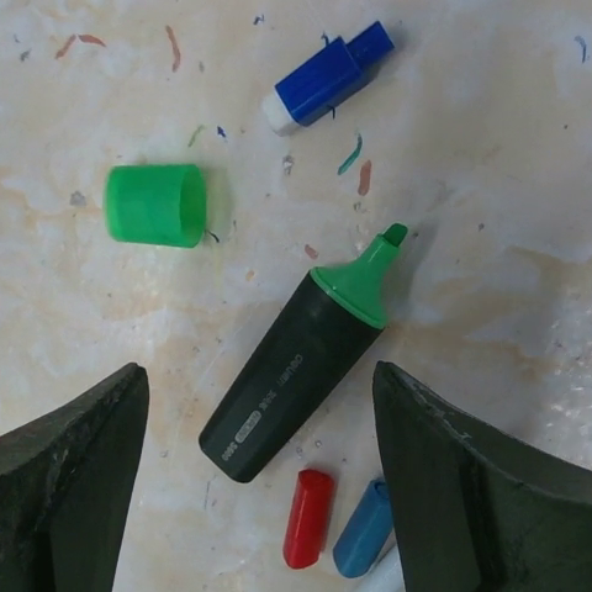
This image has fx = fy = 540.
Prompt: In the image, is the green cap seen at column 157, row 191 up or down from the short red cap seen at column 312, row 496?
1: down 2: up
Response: 2

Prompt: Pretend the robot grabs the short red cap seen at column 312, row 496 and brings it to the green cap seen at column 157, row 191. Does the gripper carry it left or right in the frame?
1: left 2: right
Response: 1

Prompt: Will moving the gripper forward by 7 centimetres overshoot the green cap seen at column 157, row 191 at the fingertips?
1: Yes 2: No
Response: 1

